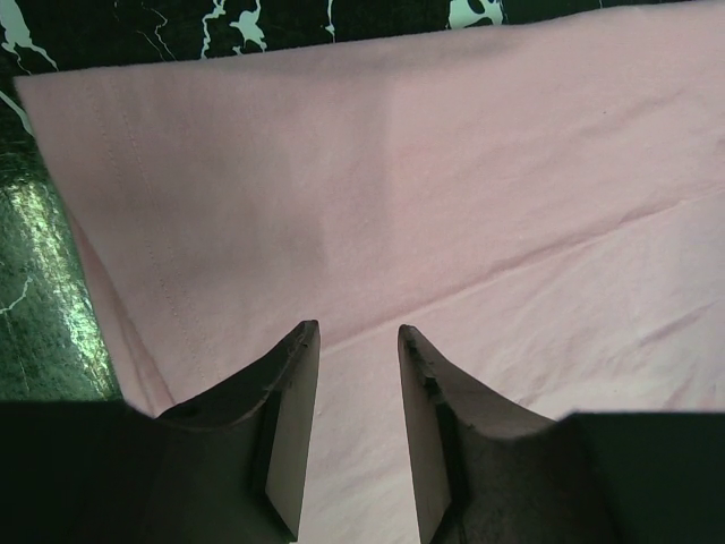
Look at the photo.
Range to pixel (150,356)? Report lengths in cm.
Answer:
I'd estimate 16.9 cm.
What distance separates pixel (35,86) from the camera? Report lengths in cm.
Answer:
I'd estimate 12.6 cm.
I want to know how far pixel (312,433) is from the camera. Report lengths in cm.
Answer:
Depth: 22.0 cm.
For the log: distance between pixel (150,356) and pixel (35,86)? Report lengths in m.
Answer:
I'd say 0.096 m.
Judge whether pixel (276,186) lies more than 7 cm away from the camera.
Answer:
yep
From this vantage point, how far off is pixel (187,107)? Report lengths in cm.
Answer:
That's 14.4 cm.
